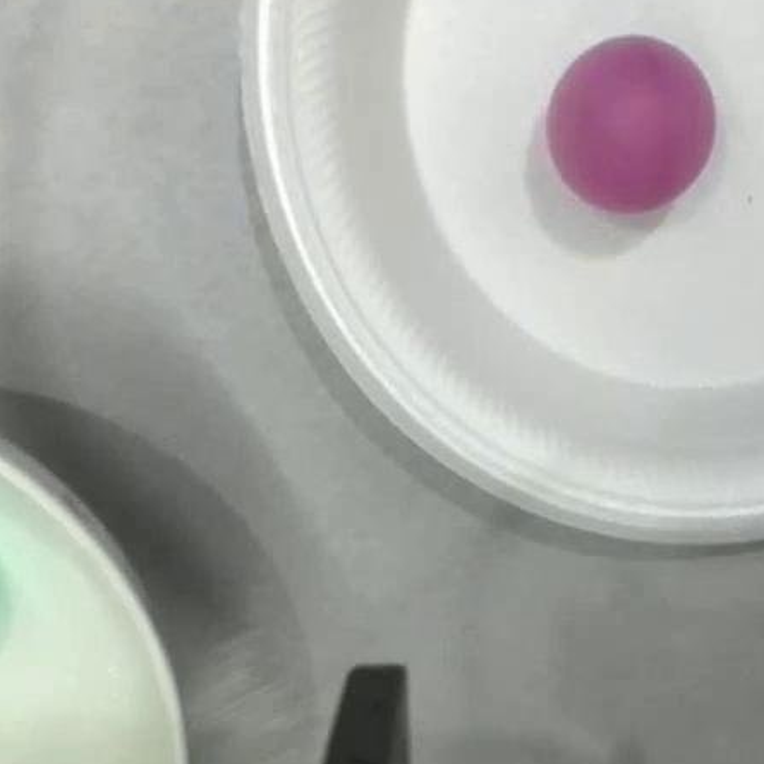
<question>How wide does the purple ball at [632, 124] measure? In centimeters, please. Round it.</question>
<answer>4cm</answer>
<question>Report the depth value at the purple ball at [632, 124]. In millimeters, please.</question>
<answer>278mm</answer>
